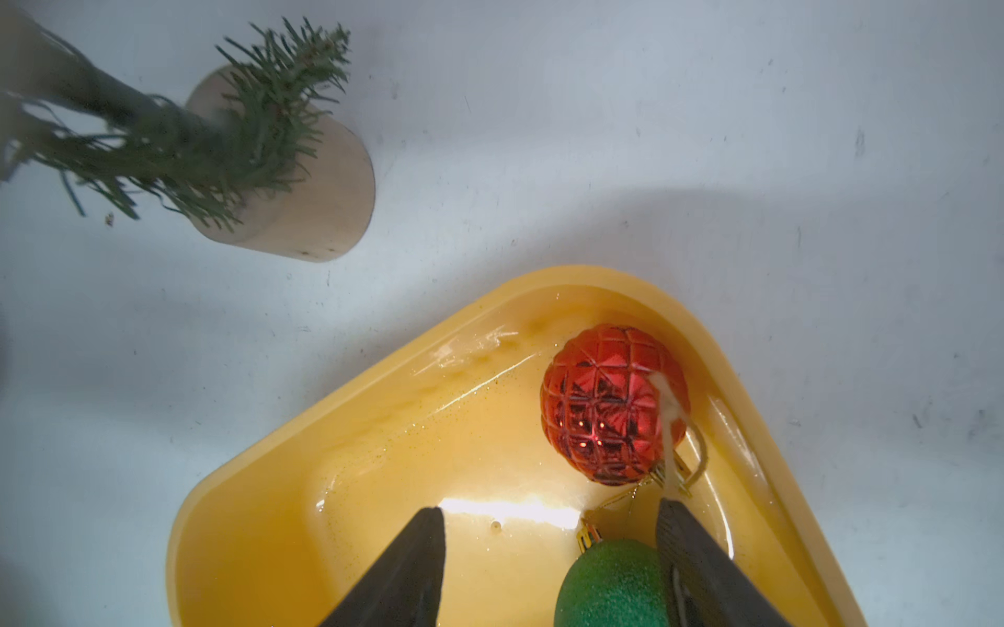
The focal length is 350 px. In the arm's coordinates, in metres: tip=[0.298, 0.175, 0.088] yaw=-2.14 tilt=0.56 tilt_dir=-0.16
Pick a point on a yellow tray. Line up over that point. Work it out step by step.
Yellow tray: at (273, 489)
Where the gripper would land: (563, 442)
Error right in the picture ≈ -0.138 m
Error up in the picture ≈ -0.024 m
Picture right, in the arm's axes = (cos(yaw), sin(yaw)) = (cos(-2.14), sin(-2.14)) = (-0.539, -0.842)
Picture up, in the arm's axes = (-sin(yaw), cos(yaw)) = (0.842, -0.539)
Move = error right · picture right + error up · picture up = -0.138 · (-0.539, -0.842) + (-0.024) · (0.842, -0.539) = (0.054, 0.129) m
New position = tip + move = (0.298, 0.175) + (0.054, 0.129) = (0.352, 0.304) m
Length of the move = √(0.054² + 0.129²) = 0.140 m
Lined up before the move (within 0.02 m)? 0.140 ≥ 0.02, so no
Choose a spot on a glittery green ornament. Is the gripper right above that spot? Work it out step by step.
Glittery green ornament: at (613, 586)
Where the gripper would land: (563, 442)
Error right in the picture ≈ 0.022 m
Error up in the picture ≈ -0.037 m
Picture right, in the arm's axes = (cos(yaw), sin(yaw)) = (cos(-2.14), sin(-2.14)) = (-0.539, -0.842)
Picture up, in the arm's axes = (-sin(yaw), cos(yaw)) = (0.842, -0.539)
Move = error right · picture right + error up · picture up = 0.022 · (-0.539, -0.842) + (-0.037) · (0.842, -0.539) = (-0.043, 0.001) m
New position = tip + move = (0.298, 0.175) + (-0.043, 0.001) = (0.255, 0.176) m
Length of the move = √((-0.043)² + 0.001²) = 0.043 m
Lined up (within 0.02 m)? 0.043 ≥ 0.02, so no
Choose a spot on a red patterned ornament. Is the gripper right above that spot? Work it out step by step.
Red patterned ornament: at (613, 403)
Where the gripper would land: (563, 442)
Error right in the picture ≈ 0.022 m
Error up in the picture ≈ 0.026 m
Picture right, in the arm's axes = (cos(yaw), sin(yaw)) = (cos(-2.14), sin(-2.14)) = (-0.539, -0.842)
Picture up, in the arm's axes = (-sin(yaw), cos(yaw)) = (0.842, -0.539)
Move = error right · picture right + error up · picture up = 0.022 · (-0.539, -0.842) + 0.026 · (0.842, -0.539) = (0.010, -0.033) m
New position = tip + move = (0.298, 0.175) + (0.010, -0.033) = (0.308, 0.142) m
Length of the move = √(0.010² + (-0.033)²) = 0.034 m
Lined up (within 0.02 m)? 0.034 ≥ 0.02, so no
